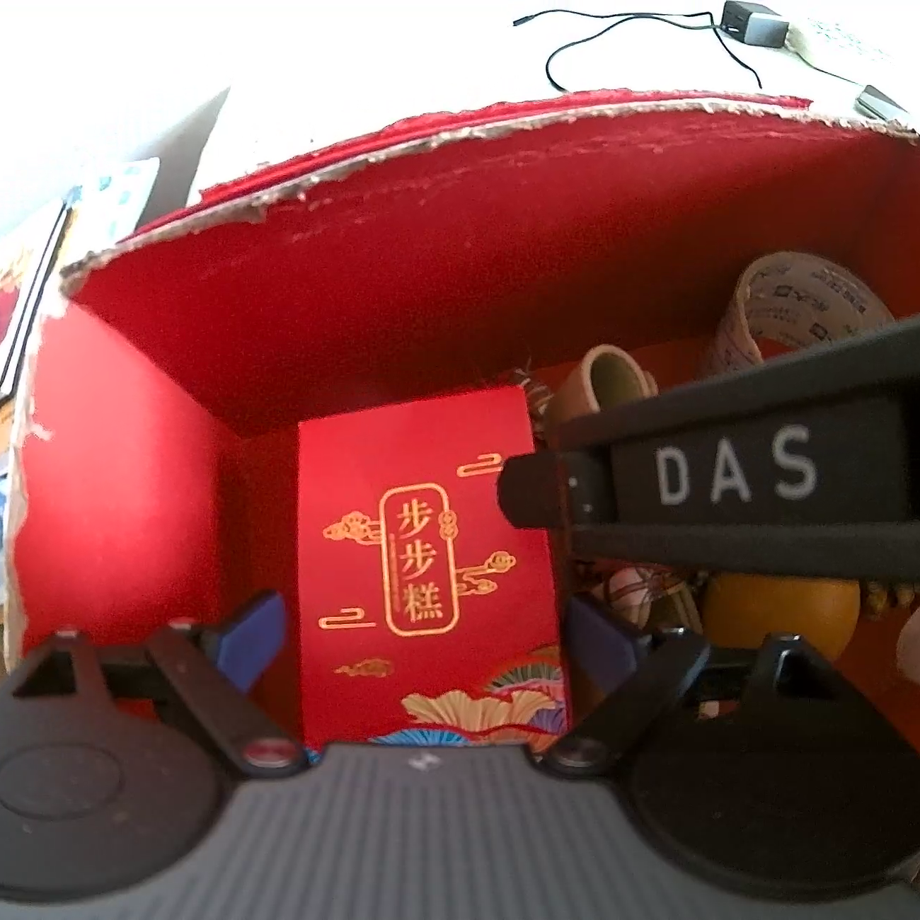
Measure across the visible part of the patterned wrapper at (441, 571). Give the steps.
Actual size ≈ 8.0 cm
Opposite edges: (298, 576), (550, 568)
Size in the image = √((550 − 298)² + (576 − 568)²) = 252 px
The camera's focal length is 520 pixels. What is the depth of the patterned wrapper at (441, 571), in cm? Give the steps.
Distance from the camera = focal length × actual size / size in the image = 520 × 8.0 / 252 = 16.5 cm
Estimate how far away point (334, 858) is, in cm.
4.2
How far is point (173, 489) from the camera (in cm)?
16.8
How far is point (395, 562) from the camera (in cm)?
16.1
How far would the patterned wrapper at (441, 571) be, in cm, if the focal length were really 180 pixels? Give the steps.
Distance from the camera = focal length × actual size / size in the image = 180 × 8.0 / 252 = 5.7 cm
